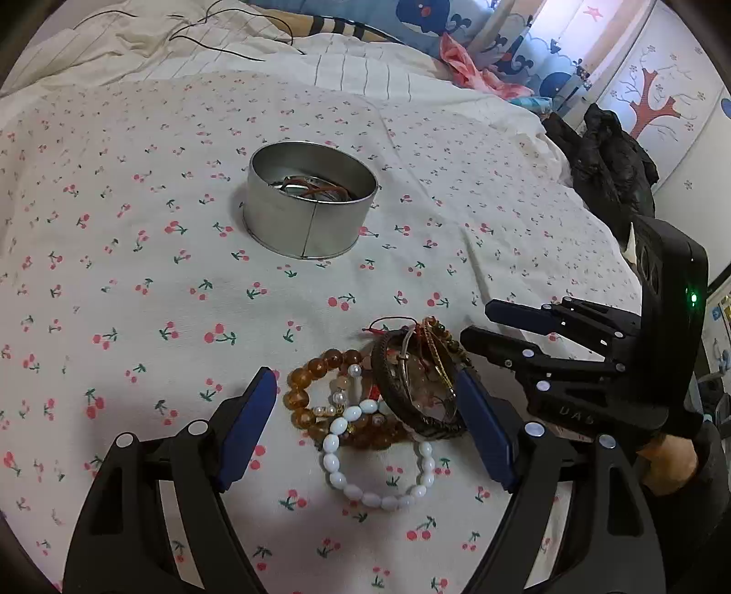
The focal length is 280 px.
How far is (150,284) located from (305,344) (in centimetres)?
11.0

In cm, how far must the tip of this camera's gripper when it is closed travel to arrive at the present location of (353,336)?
4.7

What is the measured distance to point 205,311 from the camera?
0.491 feet

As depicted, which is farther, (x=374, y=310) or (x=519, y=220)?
(x=519, y=220)

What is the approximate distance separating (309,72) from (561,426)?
644mm

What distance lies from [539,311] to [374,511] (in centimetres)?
17.1

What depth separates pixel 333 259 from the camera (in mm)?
205

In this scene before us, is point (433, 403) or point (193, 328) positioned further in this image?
point (433, 403)

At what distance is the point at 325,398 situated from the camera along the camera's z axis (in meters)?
0.15

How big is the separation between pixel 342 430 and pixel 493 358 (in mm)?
98

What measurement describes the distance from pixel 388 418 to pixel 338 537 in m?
0.07

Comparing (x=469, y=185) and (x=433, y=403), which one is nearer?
(x=433, y=403)

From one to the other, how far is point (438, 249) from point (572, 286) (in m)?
0.24

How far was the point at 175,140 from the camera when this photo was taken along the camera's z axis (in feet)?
0.68

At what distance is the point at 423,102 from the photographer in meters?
0.53

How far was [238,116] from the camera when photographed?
268mm

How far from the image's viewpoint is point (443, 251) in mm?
243

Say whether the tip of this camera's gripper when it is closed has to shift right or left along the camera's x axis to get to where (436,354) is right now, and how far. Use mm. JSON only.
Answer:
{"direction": "right", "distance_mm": 45}

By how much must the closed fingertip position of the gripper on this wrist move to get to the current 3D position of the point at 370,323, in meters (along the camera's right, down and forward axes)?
(0.005, -0.018, 0.052)

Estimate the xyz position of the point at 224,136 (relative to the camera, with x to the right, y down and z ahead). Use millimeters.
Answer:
(-149, -174, 239)

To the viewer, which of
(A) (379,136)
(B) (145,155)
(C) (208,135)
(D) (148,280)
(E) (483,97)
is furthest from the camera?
(E) (483,97)

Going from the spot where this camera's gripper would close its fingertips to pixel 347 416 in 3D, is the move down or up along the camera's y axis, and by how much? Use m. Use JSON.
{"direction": "down", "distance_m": 0.027}

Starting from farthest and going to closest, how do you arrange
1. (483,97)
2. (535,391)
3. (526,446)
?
(483,97) → (535,391) → (526,446)

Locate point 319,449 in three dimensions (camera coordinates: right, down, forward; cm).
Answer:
(-2.3, 8.0, 13.3)

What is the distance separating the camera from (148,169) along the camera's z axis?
7.06 inches

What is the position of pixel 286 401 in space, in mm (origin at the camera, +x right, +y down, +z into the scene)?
(-42, 56, 142)

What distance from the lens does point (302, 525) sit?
0.10 metres
